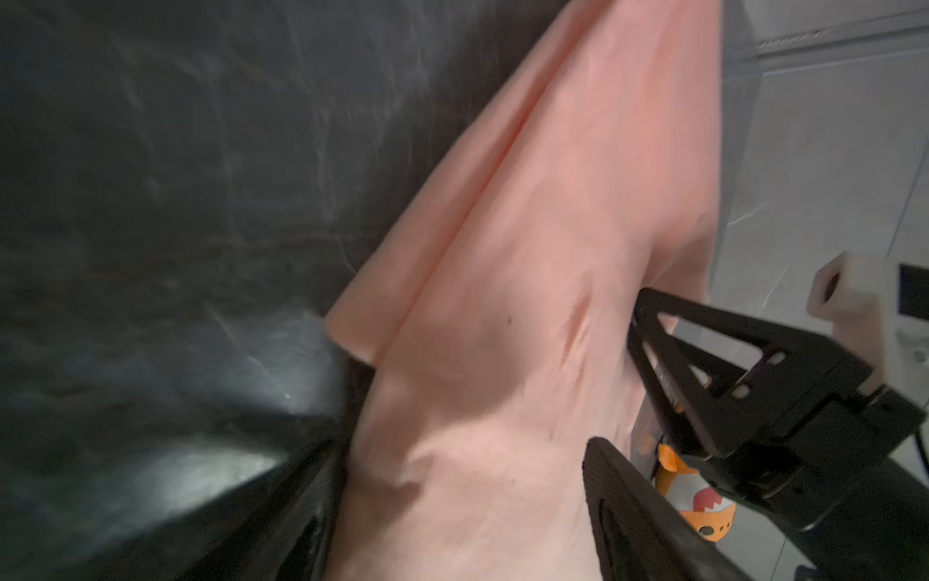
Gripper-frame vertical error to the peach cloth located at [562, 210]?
Move the gripper 6 cm up.
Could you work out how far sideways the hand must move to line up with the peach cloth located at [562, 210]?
It comes to 3 cm to the right.
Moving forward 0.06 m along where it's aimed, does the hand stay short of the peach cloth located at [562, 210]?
no
